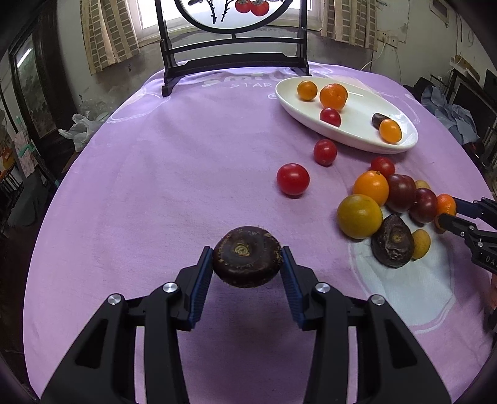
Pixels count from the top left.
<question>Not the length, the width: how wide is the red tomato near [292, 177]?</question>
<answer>~0.030 m</answer>
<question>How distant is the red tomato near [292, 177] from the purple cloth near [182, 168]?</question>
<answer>~0.122 m</answer>
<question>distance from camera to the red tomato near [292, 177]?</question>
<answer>~0.164 m</answer>
